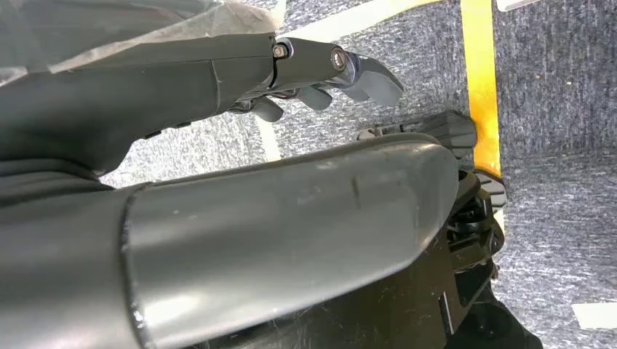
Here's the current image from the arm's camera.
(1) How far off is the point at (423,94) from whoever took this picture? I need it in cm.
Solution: About 56.8 centimeters
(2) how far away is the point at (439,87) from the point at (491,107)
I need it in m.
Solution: About 0.091 meters
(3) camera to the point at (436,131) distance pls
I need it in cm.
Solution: About 56.2 centimeters
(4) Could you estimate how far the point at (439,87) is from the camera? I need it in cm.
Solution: About 55.1 centimeters
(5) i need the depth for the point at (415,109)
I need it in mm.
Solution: About 584 millimeters
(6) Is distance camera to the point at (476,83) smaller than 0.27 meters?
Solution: No
